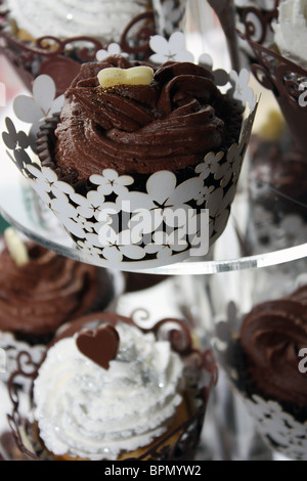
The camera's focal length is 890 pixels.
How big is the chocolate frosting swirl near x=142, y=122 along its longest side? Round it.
That's around 6 cm.
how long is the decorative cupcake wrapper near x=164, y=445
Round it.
About 9 cm.
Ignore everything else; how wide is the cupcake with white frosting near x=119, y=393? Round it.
The cupcake with white frosting near x=119, y=393: about 7 cm.
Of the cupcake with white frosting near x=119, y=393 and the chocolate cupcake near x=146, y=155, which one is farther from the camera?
The cupcake with white frosting is deeper.
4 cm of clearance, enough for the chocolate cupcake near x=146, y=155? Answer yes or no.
No.
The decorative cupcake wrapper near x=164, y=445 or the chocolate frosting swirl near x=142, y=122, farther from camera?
The decorative cupcake wrapper lies farther out.
